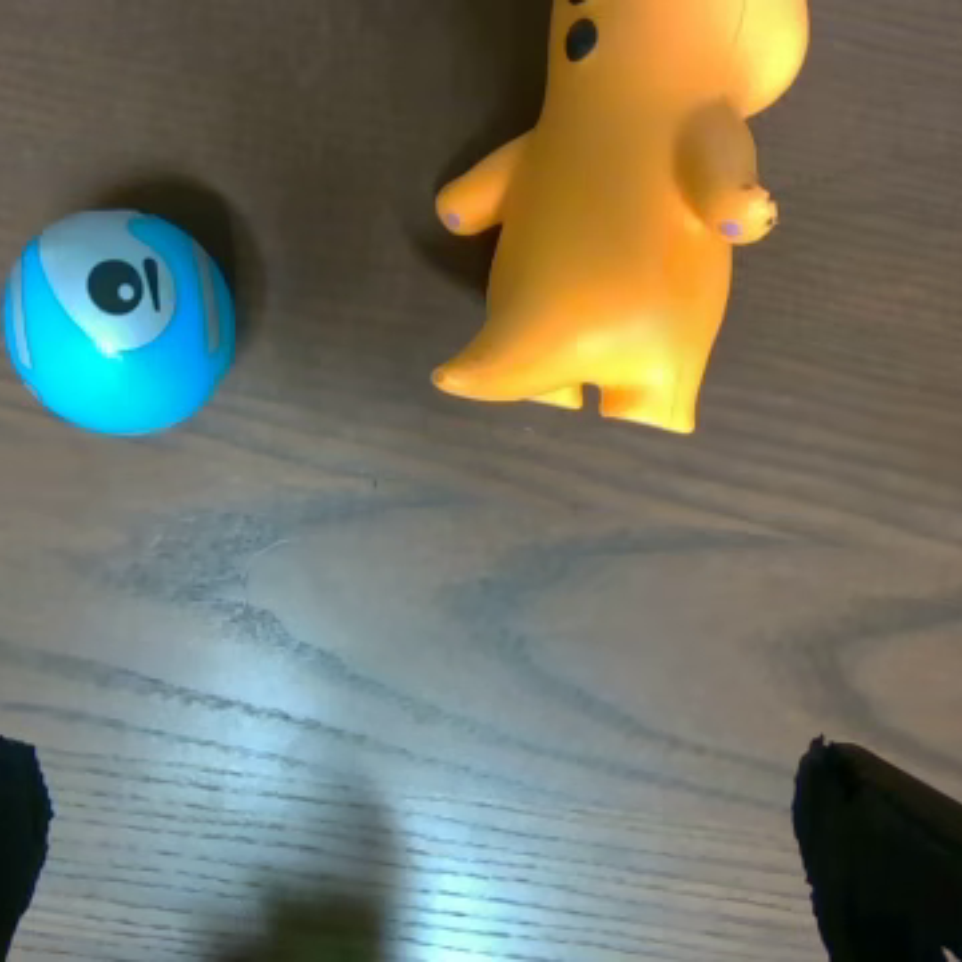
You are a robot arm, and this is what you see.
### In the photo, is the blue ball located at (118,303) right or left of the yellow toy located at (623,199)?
left

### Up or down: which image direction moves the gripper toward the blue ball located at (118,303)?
up

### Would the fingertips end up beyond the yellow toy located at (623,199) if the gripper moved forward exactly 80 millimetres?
no

